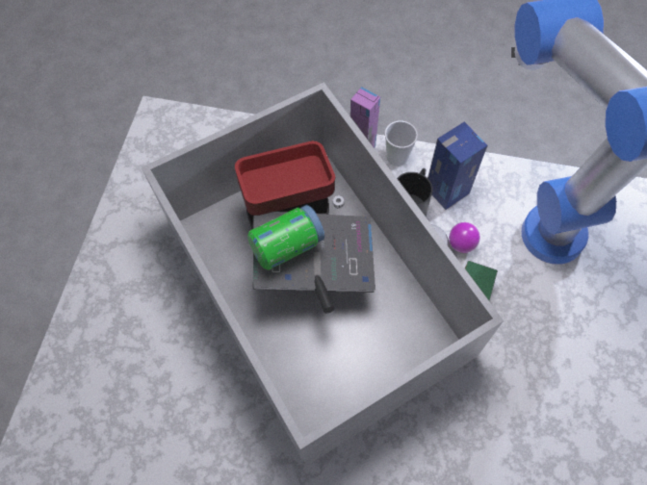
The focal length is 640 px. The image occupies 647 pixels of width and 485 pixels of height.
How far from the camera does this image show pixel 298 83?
2.381 metres

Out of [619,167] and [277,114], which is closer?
[619,167]

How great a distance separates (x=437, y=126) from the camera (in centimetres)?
228.9

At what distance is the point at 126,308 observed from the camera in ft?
4.366

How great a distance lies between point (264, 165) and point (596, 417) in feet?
2.714

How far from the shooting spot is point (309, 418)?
122.3 cm

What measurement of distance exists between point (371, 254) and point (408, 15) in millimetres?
1578

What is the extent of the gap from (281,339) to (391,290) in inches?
9.83

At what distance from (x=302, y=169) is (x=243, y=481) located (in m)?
0.613

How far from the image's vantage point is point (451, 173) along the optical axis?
4.276 ft

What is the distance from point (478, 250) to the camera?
1375 mm

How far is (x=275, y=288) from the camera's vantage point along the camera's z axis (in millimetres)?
1214

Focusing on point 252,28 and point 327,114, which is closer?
point 327,114

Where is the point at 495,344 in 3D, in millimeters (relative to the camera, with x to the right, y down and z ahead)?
(350, 209, 1282)

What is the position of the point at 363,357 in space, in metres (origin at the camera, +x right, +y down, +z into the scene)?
(0.080, 0.230, 1.273)

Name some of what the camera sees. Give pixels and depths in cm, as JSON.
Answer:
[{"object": "tray", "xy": [285, 178], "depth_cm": 130.5}, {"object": "box", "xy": [455, 165], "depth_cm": 126.6}, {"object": "jar", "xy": [286, 237], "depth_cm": 116.3}, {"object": "ball", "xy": [464, 237], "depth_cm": 132.0}]

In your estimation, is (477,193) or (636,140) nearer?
(636,140)

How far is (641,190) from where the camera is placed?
1436 mm
